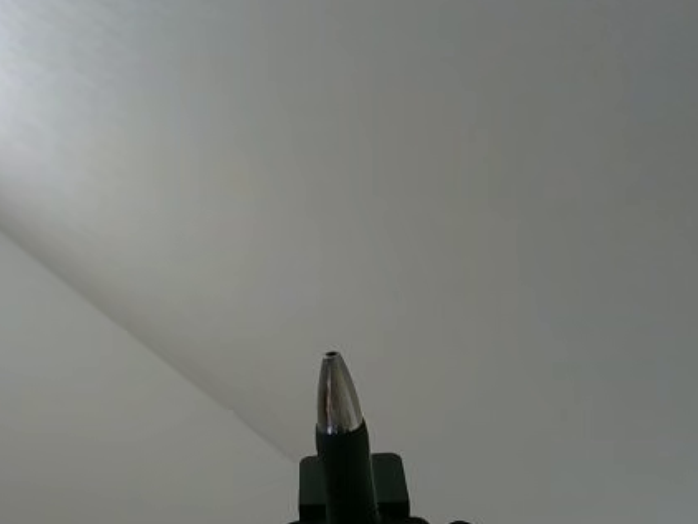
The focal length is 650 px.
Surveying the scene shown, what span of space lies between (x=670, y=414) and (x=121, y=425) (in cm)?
68.6

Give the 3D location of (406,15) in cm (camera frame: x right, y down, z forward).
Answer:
(2.3, -9.9, 26.4)

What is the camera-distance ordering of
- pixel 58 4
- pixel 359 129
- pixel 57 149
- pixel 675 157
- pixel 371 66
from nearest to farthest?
1. pixel 675 157
2. pixel 371 66
3. pixel 359 129
4. pixel 58 4
5. pixel 57 149

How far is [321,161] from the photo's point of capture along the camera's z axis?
0.36 metres

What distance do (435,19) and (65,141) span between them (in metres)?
0.42

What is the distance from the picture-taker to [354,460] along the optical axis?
0.462ft

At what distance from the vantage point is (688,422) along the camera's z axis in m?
0.34

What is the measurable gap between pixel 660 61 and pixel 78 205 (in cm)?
58.0

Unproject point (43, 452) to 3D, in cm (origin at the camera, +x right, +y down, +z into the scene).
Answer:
(-38.3, 23.9, 79.9)

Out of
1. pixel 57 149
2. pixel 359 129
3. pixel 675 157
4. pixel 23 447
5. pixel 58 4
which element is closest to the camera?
pixel 675 157

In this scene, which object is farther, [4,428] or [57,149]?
[4,428]

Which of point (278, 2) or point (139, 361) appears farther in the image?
point (139, 361)

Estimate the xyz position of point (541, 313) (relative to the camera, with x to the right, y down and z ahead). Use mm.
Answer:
(102, 27, 348)

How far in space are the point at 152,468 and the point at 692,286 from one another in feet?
2.33

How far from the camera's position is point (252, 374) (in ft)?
2.30

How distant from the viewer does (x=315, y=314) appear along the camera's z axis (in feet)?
1.66

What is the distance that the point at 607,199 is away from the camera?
10.68 inches

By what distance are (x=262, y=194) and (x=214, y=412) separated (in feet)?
1.67

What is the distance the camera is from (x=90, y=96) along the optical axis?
0.48m

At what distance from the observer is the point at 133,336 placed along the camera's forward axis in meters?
0.89

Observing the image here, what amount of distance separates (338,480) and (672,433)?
0.28 metres

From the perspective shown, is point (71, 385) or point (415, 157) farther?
point (71, 385)

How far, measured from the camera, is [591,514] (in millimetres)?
468
